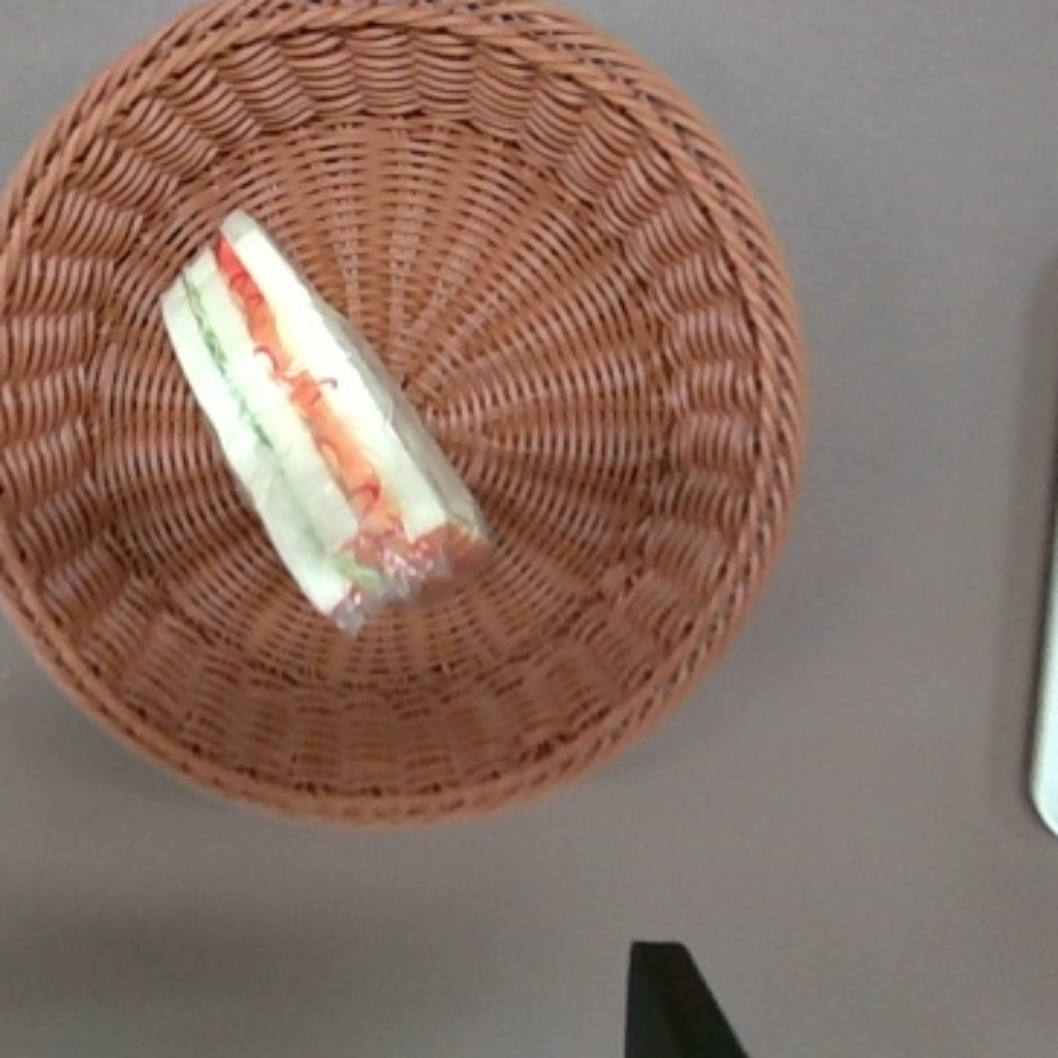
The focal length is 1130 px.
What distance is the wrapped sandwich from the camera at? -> 32.9 centimeters.
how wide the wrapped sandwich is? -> 5.5 centimeters.
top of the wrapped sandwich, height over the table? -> 13.2 centimeters.
